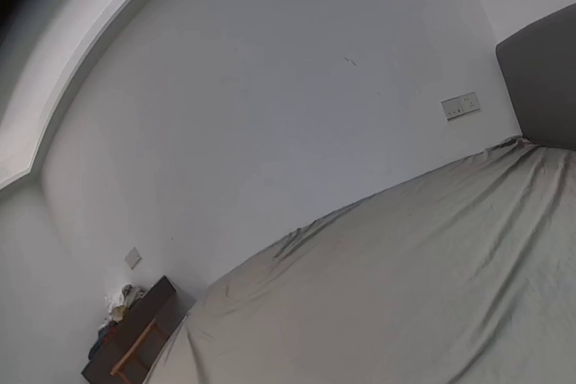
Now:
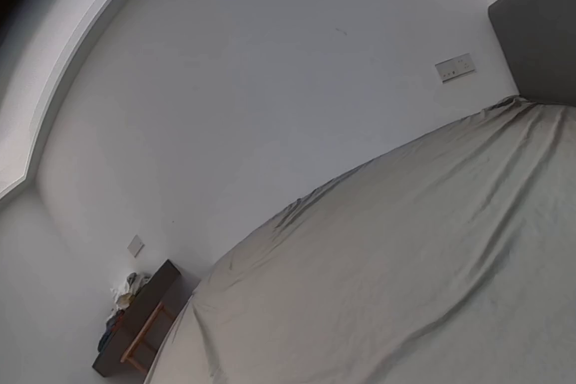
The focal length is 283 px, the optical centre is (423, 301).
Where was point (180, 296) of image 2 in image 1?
[174, 315]
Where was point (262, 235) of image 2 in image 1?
[260, 263]
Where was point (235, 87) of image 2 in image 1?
[242, 109]
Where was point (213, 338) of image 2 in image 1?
[206, 370]
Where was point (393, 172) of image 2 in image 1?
[394, 212]
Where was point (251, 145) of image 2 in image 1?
[254, 171]
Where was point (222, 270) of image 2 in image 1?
[218, 295]
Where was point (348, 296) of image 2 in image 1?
[348, 349]
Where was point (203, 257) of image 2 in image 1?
[201, 275]
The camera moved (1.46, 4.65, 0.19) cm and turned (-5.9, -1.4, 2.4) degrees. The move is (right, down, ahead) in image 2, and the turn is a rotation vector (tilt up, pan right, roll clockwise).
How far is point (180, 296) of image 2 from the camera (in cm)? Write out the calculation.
In image 1: (174, 315)
Lens distortion: too large to triangulate
Depth ≈ 153.1 cm
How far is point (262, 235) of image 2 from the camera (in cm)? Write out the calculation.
In image 1: (260, 263)
Lens distortion: too large to triangulate
Depth ≈ 119.1 cm
